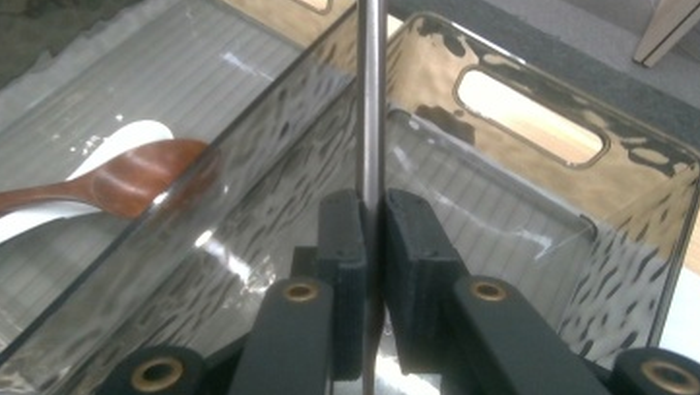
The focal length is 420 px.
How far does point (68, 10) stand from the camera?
0.258 m

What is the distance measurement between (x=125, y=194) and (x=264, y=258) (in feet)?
0.249

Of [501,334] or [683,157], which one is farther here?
[683,157]

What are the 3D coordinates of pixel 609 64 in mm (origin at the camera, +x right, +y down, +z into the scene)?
(802, -411, 1328)

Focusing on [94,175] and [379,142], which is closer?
[379,142]

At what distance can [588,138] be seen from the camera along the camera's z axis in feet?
0.739

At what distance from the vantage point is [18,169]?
0.231 m

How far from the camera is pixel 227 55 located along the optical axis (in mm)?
291

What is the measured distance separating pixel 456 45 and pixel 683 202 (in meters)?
0.129

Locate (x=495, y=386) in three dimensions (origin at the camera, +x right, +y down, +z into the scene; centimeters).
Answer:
(1.9, 2.4, 5.5)

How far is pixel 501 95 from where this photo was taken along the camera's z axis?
23.5cm

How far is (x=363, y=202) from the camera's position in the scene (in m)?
0.091

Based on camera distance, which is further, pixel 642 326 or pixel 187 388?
pixel 642 326

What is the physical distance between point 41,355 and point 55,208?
0.093 m

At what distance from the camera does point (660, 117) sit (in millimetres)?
1250

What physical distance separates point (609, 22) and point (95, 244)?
1.679m

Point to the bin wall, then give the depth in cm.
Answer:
[543,204], 26.2 cm

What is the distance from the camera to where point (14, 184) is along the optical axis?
0.226 metres

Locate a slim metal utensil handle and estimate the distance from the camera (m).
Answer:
[369, 80], 0.090 m
